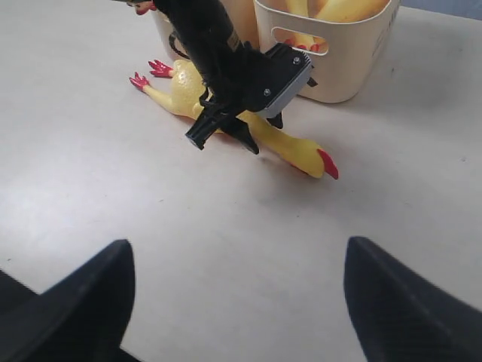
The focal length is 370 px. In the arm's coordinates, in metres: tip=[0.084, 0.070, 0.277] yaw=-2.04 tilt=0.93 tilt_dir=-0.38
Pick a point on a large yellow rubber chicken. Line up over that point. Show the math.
Large yellow rubber chicken: pixel (305, 154)
Spot straight below the gripper: (266, 361)
Gap right in the image ~ 0.055 m
Gap up in the image ~ 0.213 m
Image right, in the arm's axes = (cos(yaw), sin(yaw)) = (cos(-2.04), sin(-2.04)) = (-0.452, -0.892)
Image up, in the arm's axes = (-sin(yaw), cos(yaw)) = (0.892, -0.452)
Move = gap right * image right + gap up * image up = 0.055 * (-0.452, -0.892) + 0.213 * (0.892, -0.452) = (0.165, -0.145) m
New position = tip + move = (0.084, 0.070) + (0.165, -0.145) = (0.249, -0.075) m
Length of the move = sqrt(0.165**2 + (-0.145)**2) = 0.220 m
Lined up to begin with (within 0.02 m)? 0.220 >= 0.02, so no
